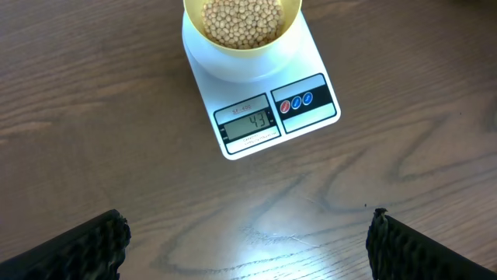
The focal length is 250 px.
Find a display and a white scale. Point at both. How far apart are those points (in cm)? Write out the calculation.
Display: at (254, 121), depth: about 30.3 cm
White scale: at (268, 93), depth: about 30.2 cm
Offset across the image: about 3.7 cm
Depth offset = 30.3 - 30.2 = 0.1 cm
Straight-line distance = sqrt(offset across the image^2 + depth offset^2) = sqrt(3.7^2 + 0.1^2) = 3.7 cm
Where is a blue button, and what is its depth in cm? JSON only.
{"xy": [307, 96], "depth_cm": 30.4}
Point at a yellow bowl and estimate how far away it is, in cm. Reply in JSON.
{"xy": [247, 53], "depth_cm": 25.3}
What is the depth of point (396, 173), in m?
0.313
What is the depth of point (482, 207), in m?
0.307
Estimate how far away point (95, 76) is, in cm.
33.0
